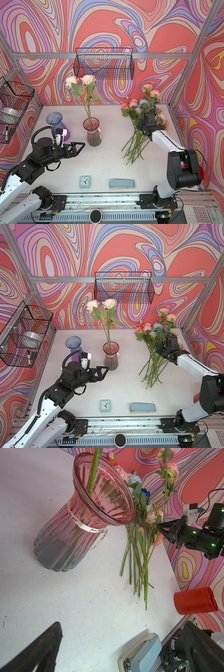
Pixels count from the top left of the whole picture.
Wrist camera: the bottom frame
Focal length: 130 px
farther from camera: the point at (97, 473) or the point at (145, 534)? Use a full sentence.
For the point at (97, 473) versus the point at (145, 534), the deeper object is the point at (145, 534).
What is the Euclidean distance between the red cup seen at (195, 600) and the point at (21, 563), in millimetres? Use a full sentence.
Measured point to point, the red cup seen at (195, 600) and the point at (21, 563) are 631 mm apart.
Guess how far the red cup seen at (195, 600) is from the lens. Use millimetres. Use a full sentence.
The camera sees the red cup seen at (195, 600) at a depth of 529 mm.
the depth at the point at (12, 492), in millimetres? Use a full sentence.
The point at (12, 492) sits 304 mm from the camera.
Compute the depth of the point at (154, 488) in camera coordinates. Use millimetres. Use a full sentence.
The point at (154, 488) sits 794 mm from the camera.
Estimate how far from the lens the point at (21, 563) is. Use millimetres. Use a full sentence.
The distance from the camera to the point at (21, 563) is 269 mm.
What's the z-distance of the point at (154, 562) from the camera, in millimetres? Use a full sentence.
The photo places the point at (154, 562) at a depth of 600 mm.
